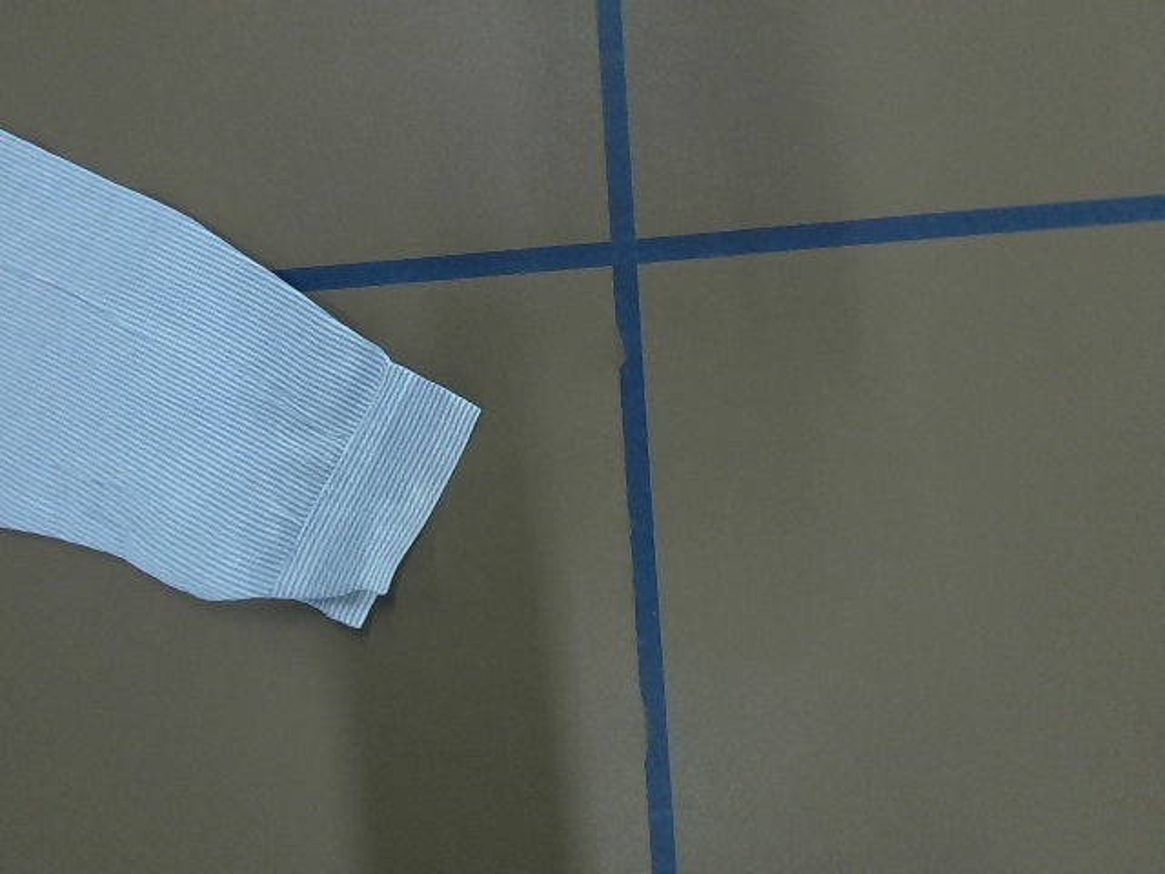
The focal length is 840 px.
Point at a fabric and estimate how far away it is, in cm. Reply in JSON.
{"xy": [201, 428], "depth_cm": 35.2}
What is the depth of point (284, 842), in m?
0.35
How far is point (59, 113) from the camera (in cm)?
35.6
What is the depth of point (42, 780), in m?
0.36
